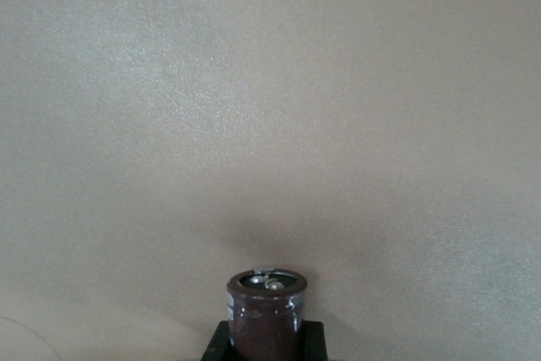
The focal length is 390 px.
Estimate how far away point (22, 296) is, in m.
0.17
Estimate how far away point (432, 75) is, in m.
0.16
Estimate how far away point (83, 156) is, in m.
0.17
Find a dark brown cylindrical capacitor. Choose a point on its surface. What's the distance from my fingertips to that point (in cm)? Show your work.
Where the fingertips would meet: pixel (269, 357), depth ≈ 16.4 cm
Dark brown cylindrical capacitor: pixel (264, 297), depth ≈ 12.6 cm
Ahead = object depth − fingertip depth = 12.6 − 16.4 = -3.8 cm
Right of the fingertips ≈ 0.1 cm
Down from the fingertips ≈ -3.4 cm
Straight-line distance = √(ahead² + right² + down²) = √((-3.8)² + 0.1² + (-3.4)²) = 5.1 cm
